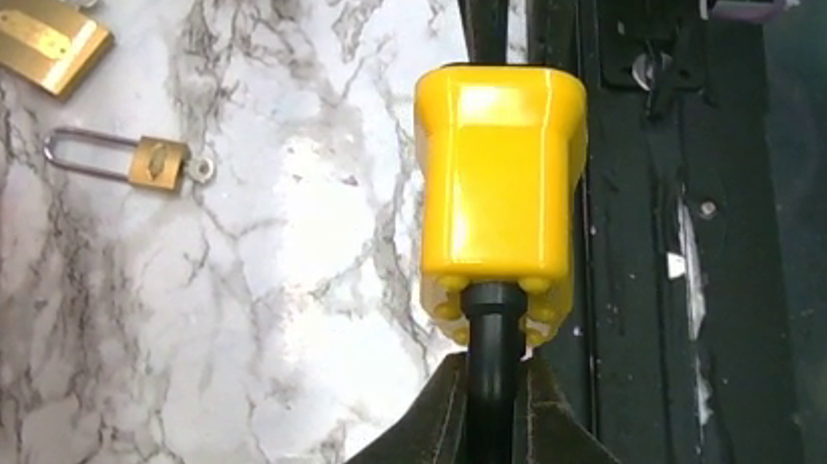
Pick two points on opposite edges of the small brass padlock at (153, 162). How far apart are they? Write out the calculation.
Real size ≈ 9.7 cm
Endpoints: (44, 146), (213, 172)
Size in the image = √((213 - 44)² + (172 - 146)²) = 171 px
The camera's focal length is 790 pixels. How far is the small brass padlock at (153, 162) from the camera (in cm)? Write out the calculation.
Depth = focal length · real size / size in the image = 790 · 9.7 / 171 = 44.8 cm
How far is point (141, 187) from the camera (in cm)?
45.5
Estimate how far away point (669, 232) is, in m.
0.495
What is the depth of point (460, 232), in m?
0.117
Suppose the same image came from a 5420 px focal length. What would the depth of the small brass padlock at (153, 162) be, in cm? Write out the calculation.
Depth = focal length · real size / size in the image = 5420 · 9.7 / 171 = 307.5 cm
